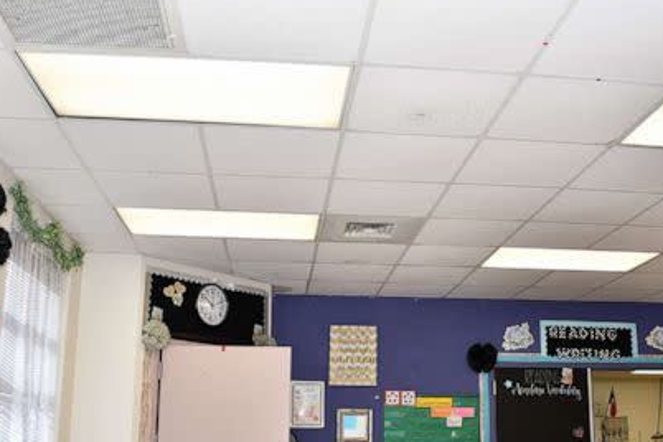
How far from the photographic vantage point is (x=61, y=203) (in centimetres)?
537

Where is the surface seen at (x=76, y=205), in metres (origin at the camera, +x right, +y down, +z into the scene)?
(-1.63, -0.10, 5.40)

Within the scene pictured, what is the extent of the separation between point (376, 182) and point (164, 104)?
1438mm

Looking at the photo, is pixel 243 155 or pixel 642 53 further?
pixel 243 155

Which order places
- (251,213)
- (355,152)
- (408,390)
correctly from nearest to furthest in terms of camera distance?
(355,152) → (251,213) → (408,390)

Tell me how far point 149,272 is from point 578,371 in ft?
14.6

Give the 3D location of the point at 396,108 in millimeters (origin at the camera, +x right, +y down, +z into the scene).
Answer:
(305, -525, 3876)

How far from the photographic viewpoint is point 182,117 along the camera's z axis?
4.11 meters

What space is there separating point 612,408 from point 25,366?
9.43 meters

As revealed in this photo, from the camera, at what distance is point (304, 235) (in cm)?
618

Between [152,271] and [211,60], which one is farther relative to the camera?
[152,271]

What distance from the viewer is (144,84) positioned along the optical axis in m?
3.89

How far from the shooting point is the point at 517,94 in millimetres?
3710

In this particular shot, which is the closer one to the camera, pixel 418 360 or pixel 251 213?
pixel 251 213

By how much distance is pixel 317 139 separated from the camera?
4.28 meters

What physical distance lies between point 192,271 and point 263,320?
3.09 feet

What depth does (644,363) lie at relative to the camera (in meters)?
8.34

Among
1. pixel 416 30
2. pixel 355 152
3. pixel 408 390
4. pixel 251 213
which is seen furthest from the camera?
pixel 408 390

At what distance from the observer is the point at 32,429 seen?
5010mm

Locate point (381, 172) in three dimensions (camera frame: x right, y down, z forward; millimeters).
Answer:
(290, -278, 4755)

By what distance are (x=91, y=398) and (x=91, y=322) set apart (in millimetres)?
577

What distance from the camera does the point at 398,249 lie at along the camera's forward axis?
6464 mm

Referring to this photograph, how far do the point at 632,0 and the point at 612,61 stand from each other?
1.54ft
